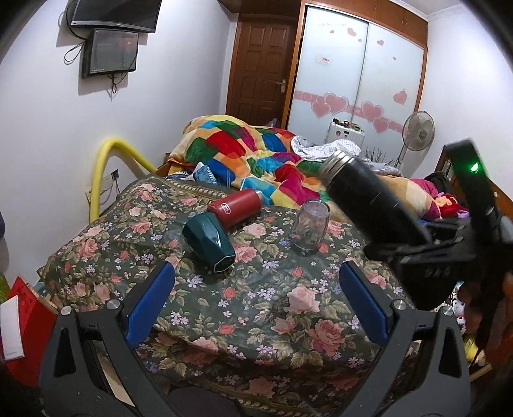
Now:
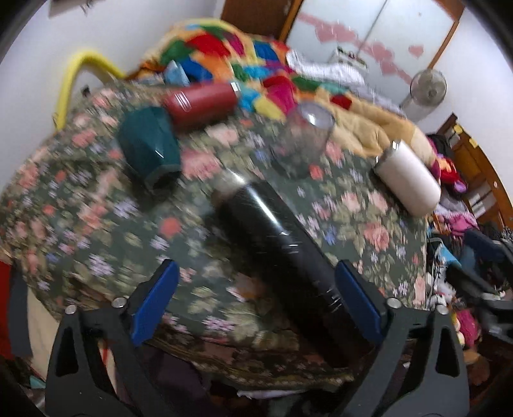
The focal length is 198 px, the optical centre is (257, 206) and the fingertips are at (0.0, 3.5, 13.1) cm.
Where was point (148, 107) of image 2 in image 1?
[202, 212]
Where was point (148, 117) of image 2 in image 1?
[208, 223]
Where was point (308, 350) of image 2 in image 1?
[333, 372]
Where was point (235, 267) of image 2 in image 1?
[275, 314]
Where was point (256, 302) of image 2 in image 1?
[290, 334]
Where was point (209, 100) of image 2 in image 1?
[243, 207]
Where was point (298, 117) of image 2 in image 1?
[305, 212]
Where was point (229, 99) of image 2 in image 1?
[256, 205]
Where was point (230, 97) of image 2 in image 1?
[257, 203]
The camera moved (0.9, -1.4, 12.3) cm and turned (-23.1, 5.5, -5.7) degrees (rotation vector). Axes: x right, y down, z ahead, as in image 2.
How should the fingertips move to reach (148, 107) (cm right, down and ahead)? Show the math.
Match in image 1: (202, 212)
Lens distortion: too large to triangulate
Depth: about 17.6 cm
Right of the camera: about -12.2 cm
Down from the camera: about -11.1 cm
Offset = (right, down, depth) - fingertips = (-12.2, -11.1, 17.6) - (0.0, 3.5, 13.1) = (-12.2, -14.6, 4.5) cm
Would the fingertips close on that exact spot? no
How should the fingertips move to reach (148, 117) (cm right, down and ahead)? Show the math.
Match in image 1: (208, 223)
Lens distortion: too large to triangulate
Depth: about 17.3 cm
Right of the camera: about -11.6 cm
Down from the camera: about -9.6 cm
Offset = (right, down, depth) - fingertips = (-11.6, -9.6, 17.3) - (0.0, 3.5, 13.1) = (-11.6, -13.1, 4.2) cm
Would the fingertips close on that exact spot? no
